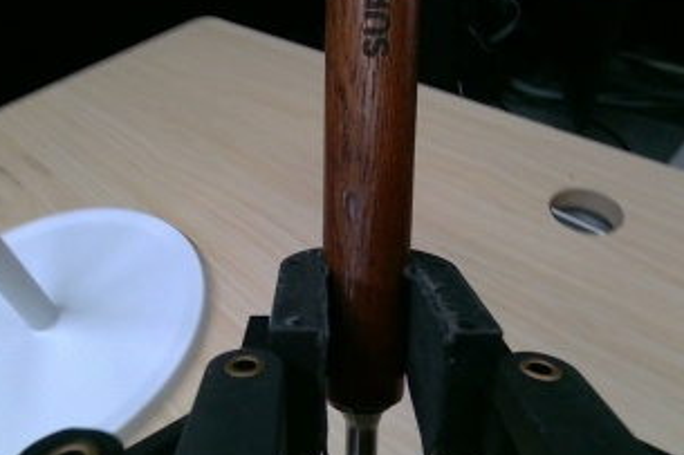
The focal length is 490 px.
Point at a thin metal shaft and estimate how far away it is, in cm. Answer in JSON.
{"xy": [359, 422], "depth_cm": 9.4}
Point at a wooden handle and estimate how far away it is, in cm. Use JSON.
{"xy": [371, 10], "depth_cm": 8.0}
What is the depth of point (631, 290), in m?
0.296
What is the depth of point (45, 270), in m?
0.343
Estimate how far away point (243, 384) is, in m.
0.065
